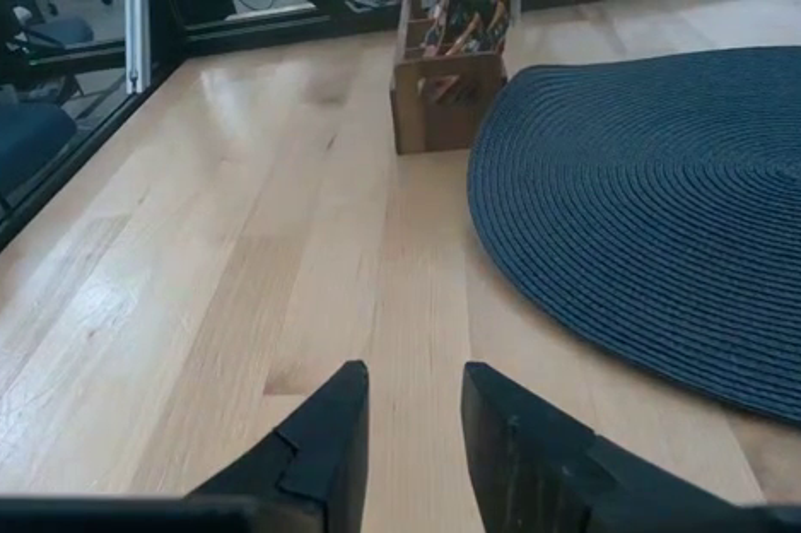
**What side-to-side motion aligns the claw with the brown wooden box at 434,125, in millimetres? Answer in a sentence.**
In the left-right direction, the brown wooden box at 434,125 is displaced from the claw by 43 millimetres to the right.

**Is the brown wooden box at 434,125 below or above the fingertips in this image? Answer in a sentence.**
In the image, the brown wooden box at 434,125 is above the fingertips.

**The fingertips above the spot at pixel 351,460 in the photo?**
Yes.

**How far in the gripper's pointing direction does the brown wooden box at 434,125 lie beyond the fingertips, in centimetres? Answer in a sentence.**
The forward distance from the fingertips along the tool axis to the brown wooden box at 434,125 is 32 centimetres.

